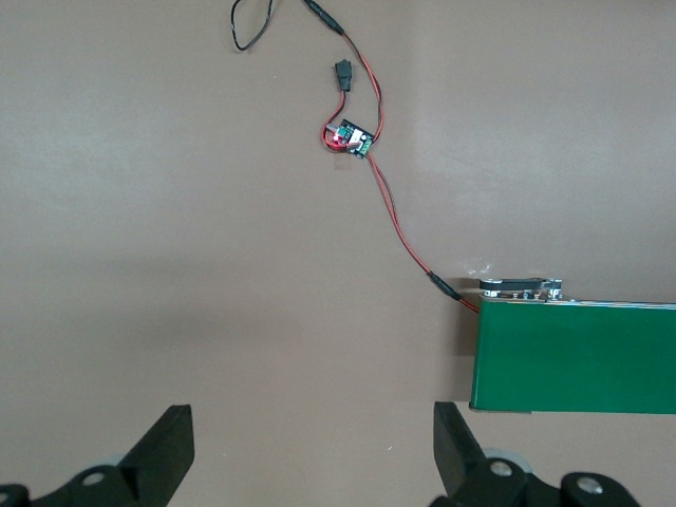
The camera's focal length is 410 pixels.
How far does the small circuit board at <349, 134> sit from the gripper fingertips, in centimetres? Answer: It's 45 centimetres.
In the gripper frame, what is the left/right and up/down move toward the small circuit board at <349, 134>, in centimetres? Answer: It's 2 centimetres right and 19 centimetres up in the gripper's frame.
